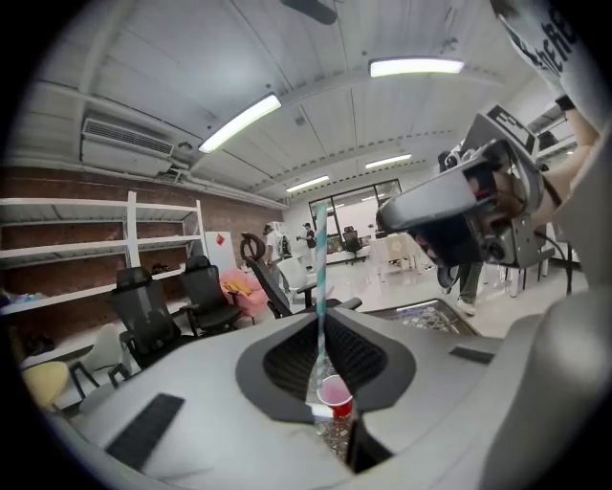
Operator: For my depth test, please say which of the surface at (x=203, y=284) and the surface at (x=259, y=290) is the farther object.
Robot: the surface at (x=259, y=290)
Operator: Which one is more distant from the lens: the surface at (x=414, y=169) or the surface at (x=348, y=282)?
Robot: the surface at (x=414, y=169)
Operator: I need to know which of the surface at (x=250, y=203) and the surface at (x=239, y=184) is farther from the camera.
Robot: the surface at (x=250, y=203)
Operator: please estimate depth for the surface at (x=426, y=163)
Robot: 3.45 metres
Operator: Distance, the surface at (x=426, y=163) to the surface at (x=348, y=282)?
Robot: 4.33 metres
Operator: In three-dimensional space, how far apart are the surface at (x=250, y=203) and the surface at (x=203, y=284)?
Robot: 2.62 metres
